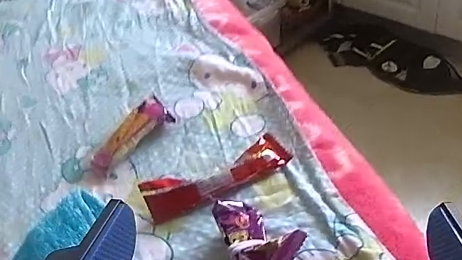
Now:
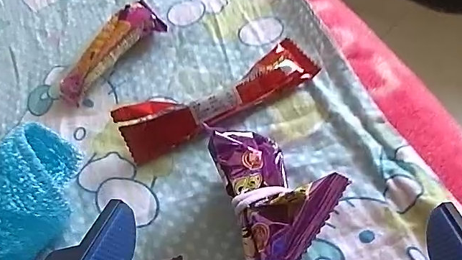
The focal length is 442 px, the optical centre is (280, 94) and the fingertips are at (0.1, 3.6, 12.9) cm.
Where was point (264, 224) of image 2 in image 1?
out of view
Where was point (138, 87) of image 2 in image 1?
[153, 165]
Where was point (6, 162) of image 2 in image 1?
[69, 215]
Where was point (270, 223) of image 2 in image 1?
out of view
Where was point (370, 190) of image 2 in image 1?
[325, 244]
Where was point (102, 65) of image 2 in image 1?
[126, 147]
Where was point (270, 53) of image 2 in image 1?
[254, 144]
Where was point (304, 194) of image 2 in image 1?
[277, 243]
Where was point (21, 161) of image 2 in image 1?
[80, 215]
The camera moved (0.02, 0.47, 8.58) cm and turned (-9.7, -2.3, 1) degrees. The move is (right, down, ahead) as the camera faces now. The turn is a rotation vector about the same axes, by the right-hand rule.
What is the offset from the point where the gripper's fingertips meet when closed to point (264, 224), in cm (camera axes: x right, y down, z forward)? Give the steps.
In image 1: out of view, so can't triangulate
Estimated depth ≈ 16.6 cm
Right of the camera ≈ -0.6 cm
Down from the camera ≈ 5.1 cm
Offset = (right, down, depth) - fingertips = (-0.6, 5.1, 16.6) - (0.1, 3.6, 12.9) = (-0.7, 1.5, 3.7) cm
Is that point where the fingertips would close? no
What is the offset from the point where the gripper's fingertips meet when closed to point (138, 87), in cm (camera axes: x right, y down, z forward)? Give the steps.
In image 1: (153, 165)
Lens distortion: small
With the camera's turn undone = (153, 165) rotated by (9.7, 2.3, -1) degrees = (174, 91)
Shift in x = 174 - 138 = 36 px
Pixels from centre = 174 - 280 = -106 px
Depth = (focal length · move right - pixels from centre · move ahead) / shift = (442 · 0.02 - (-106) · 8.58) / 36 = (8.84 - (-909.48)) / 36 = 918.32 / 36 = 25.5 cm
Right of the camera ≈ -8.5 cm
Down from the camera ≈ -0.4 cm
Offset = (right, down, depth) - fingertips = (-8.5, -0.4, 25.5) - (0.1, 3.6, 12.9) = (-8.6, -4.0, 12.6) cm
Is that point where the fingertips would close? no
